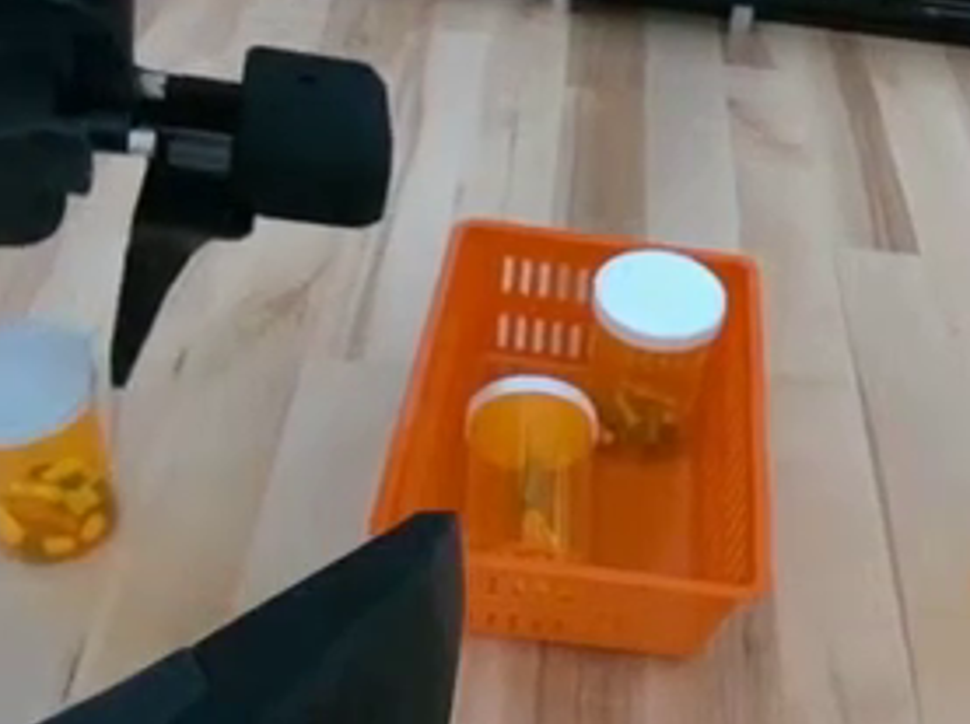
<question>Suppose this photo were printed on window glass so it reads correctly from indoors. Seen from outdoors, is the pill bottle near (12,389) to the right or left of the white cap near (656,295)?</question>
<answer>Right.</answer>
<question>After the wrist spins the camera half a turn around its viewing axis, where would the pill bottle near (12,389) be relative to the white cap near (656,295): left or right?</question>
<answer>Right.</answer>
